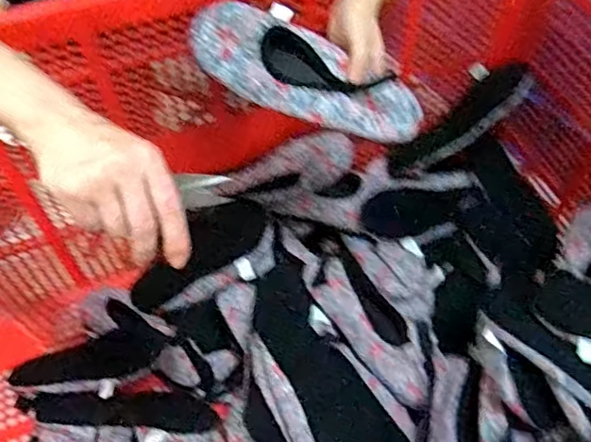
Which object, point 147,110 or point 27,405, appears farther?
point 27,405

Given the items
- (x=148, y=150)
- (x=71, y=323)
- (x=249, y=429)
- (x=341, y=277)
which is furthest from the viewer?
(x=71, y=323)

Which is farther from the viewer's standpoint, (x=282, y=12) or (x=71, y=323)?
(x=71, y=323)

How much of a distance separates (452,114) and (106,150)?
75.5 cm

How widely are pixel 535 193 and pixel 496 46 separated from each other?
10.61 inches

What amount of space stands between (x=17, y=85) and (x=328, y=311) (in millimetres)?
573

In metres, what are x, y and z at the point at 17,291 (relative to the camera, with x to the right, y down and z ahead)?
(-0.459, 0.116, 0.957)

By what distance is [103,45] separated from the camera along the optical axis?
2.278 feet

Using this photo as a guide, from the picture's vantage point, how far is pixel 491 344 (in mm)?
723

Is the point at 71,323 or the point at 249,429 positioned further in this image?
the point at 71,323

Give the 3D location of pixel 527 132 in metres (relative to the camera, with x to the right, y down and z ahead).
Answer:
(0.403, -0.154, 1.004)

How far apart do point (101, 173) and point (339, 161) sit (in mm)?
561

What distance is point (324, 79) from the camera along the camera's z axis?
0.650 meters

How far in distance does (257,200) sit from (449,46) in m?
0.397

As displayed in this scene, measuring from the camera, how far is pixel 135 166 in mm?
391

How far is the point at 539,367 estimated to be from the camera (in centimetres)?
68.7

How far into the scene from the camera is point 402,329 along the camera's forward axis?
82.0 centimetres

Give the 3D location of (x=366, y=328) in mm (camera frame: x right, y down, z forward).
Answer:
(103, 155, 838)

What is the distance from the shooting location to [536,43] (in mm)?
910

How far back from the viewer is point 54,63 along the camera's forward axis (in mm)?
686

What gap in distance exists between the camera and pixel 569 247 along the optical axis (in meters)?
0.871

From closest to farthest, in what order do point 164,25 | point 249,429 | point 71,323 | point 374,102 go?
point 374,102 → point 164,25 → point 249,429 → point 71,323

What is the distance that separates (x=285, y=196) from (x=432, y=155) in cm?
28.7
